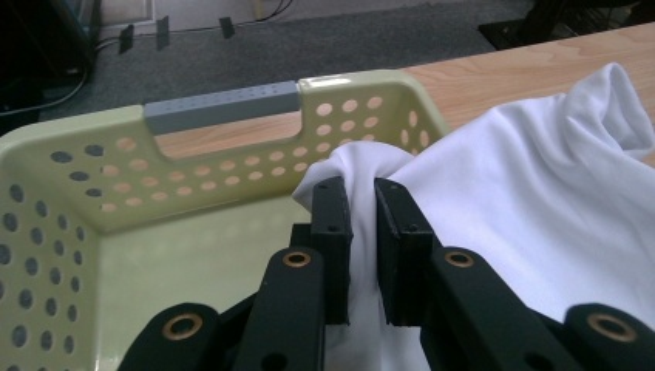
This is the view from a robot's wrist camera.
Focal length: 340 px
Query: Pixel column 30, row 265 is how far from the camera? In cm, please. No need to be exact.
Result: Close to 15 centimetres.
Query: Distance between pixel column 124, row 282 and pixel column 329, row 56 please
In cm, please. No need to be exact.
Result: 127 centimetres or so.
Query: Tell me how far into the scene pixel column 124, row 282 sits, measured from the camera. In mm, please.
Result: 199 millimetres, roughly.
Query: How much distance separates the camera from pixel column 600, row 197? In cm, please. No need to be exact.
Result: Approximately 14 centimetres.
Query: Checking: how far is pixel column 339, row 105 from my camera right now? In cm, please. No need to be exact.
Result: About 19 centimetres from the camera.
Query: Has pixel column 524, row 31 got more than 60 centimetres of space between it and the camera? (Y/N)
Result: Y
